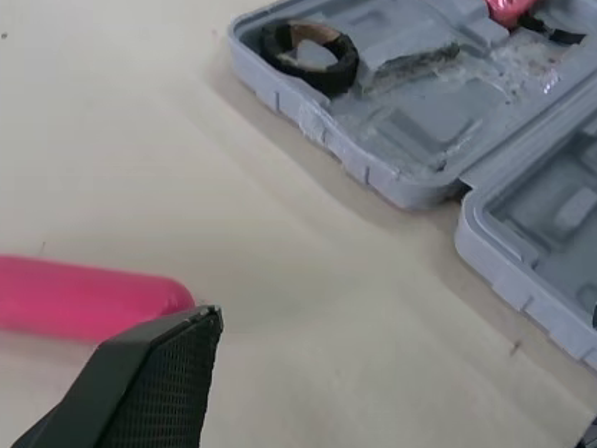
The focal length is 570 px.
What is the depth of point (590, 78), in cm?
27.1
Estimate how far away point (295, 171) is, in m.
0.224
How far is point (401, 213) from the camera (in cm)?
22.0
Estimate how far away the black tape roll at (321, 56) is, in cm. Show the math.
Real size ≈ 4.5 cm
Edges: (263, 27), (355, 74)
Size in the image = √((355 − 263)² + (74 − 27)²) = 103 px
Distance from the camera = focal length × real size ÷ size in the image = 570 × 4.5 ÷ 103 = 24.9 cm
